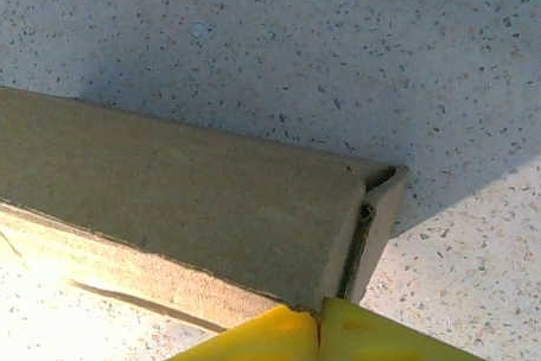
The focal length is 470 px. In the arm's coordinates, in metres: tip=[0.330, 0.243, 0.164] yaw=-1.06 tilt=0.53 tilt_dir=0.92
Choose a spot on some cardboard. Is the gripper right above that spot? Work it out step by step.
Cardboard: pixel (205, 227)
Where the gripper would land: (387, 226)
Error right in the picture ≈ -0.026 m
Error up in the picture ≈ 0.019 m
Picture right, in the arm's axes = (cos(yaw), sin(yaw)) = (cos(-1.06), sin(-1.06)) = (0.489, -0.872)
Picture up, in the arm's axes = (-sin(yaw), cos(yaw)) = (0.872, 0.489)
Move = error right × picture right + error up × picture up = -0.026 × (0.489, -0.872) + 0.019 × (0.872, 0.489) = (0.004, 0.032) m
Target = tip + move = (0.330, 0.243) + (0.004, 0.032) = (0.334, 0.275) m
Distance to move = √(0.004² + 0.032²) = 0.032 m
Lined up (within 0.02 m)? 0.032 ≥ 0.02, so no
